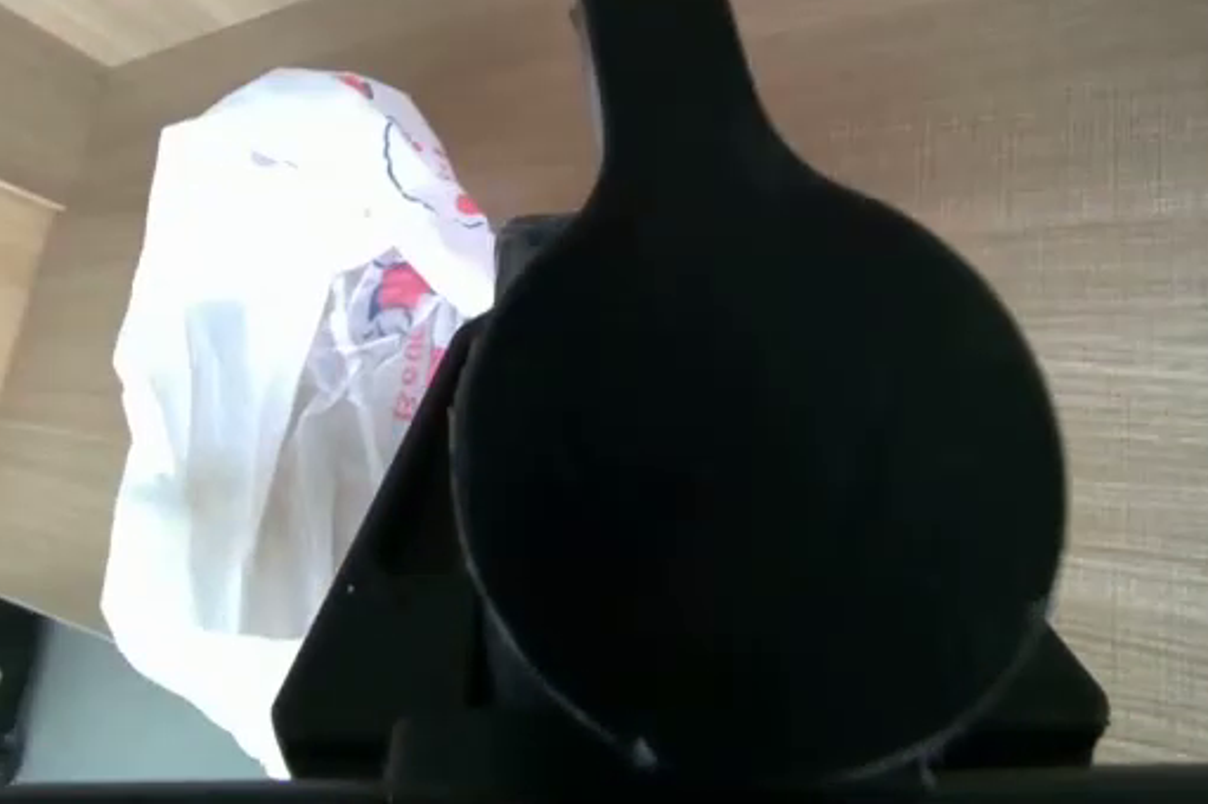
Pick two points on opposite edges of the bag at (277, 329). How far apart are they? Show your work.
True span ≈ 28.5 cm
Edge pixels: (133, 662), (383, 86)
Span in the image = sqrt((383 - 133)^2 + (662 - 86)^2) = 628 px
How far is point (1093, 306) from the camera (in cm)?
26.5
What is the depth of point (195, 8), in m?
0.61
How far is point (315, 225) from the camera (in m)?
0.44
